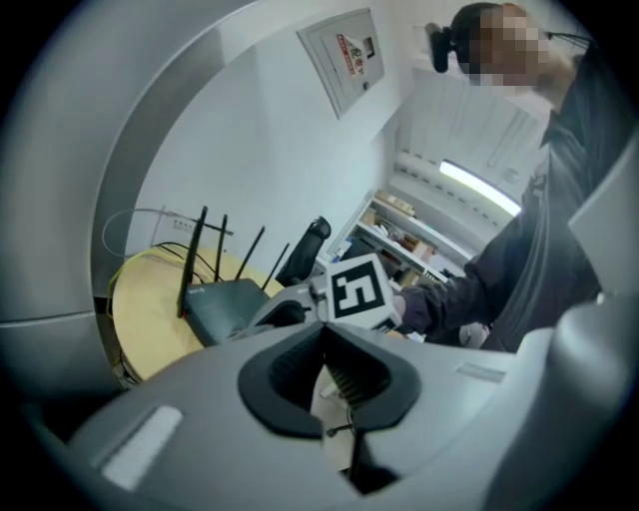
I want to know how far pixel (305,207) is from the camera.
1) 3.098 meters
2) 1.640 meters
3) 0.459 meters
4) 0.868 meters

4

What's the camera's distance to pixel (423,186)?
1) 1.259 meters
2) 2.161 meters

2

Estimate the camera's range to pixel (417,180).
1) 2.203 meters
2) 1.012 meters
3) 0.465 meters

1

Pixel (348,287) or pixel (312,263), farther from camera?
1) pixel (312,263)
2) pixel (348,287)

1

